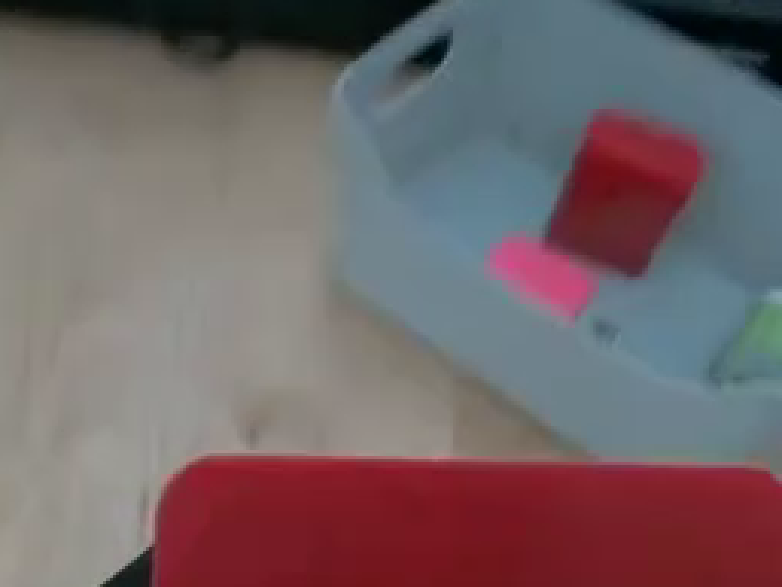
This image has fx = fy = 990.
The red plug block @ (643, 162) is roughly 42 mm across.
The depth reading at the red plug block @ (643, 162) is 364 mm.
